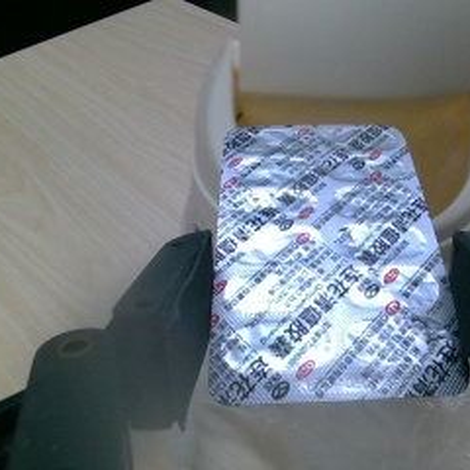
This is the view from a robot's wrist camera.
Query: Determine the physical width of the silver foil blister pack at x=333, y=318. (Unit: millimeters) No need to be exact.
Result: 47 mm
